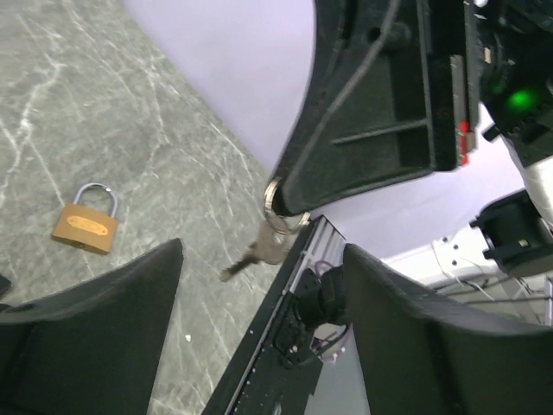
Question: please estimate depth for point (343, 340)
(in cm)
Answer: 67.4 cm

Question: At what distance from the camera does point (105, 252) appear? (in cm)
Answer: 43.3 cm

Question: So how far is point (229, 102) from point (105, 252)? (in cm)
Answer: 48.0 cm

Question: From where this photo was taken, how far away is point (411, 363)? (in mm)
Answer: 74 mm

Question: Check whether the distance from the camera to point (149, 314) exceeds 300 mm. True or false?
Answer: false

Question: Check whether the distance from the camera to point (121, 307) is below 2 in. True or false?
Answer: false

